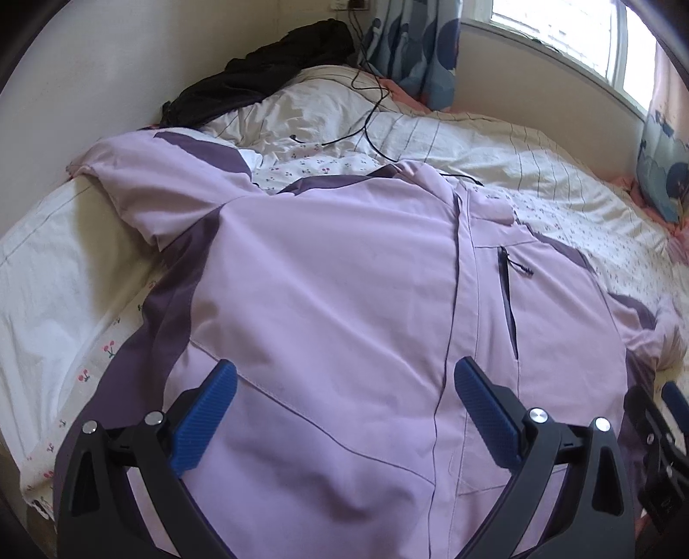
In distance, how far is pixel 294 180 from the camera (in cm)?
42.6

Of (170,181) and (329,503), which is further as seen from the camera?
(170,181)

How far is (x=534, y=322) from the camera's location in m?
0.212

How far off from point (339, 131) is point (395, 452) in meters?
0.629

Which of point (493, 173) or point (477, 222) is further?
point (493, 173)

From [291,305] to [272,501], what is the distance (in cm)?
11.8

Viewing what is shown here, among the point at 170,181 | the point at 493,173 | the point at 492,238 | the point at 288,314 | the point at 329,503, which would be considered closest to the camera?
the point at 329,503

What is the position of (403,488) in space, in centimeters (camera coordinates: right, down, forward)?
(3.3, 11.4, 11.0)

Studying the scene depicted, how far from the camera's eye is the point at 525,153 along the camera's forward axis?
0.544 metres

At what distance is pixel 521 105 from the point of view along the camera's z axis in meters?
0.654

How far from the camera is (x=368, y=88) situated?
0.568m

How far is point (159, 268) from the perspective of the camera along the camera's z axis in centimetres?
25.1

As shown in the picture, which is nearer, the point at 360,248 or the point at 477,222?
the point at 360,248

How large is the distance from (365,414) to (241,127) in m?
0.630

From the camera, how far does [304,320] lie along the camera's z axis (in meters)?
0.166

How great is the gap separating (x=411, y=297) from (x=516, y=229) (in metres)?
0.217

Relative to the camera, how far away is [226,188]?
226 mm

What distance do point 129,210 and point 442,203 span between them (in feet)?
1.182

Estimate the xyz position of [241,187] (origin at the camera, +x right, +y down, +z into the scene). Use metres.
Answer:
(-0.104, -0.094, 0.246)

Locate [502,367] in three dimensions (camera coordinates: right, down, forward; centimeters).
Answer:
(13.0, 7.1, 18.3)

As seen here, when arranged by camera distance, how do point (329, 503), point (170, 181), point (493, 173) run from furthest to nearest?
1. point (493, 173)
2. point (170, 181)
3. point (329, 503)

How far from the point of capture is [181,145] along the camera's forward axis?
293mm

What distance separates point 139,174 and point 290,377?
0.254 m
